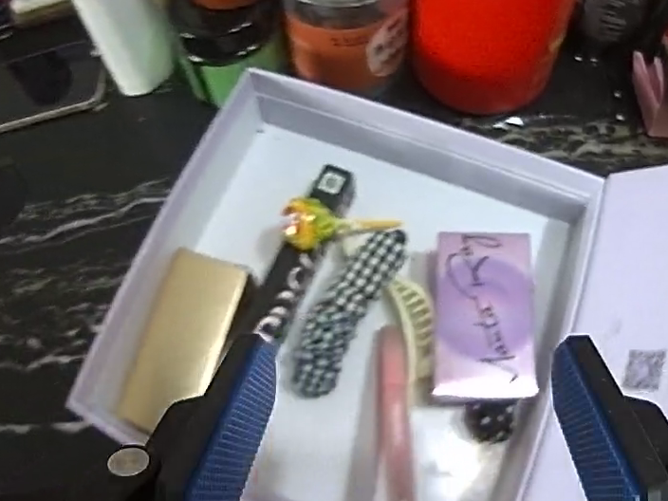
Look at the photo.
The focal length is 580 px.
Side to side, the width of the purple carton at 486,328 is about 2 inches.
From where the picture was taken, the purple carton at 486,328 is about 11 inches away.
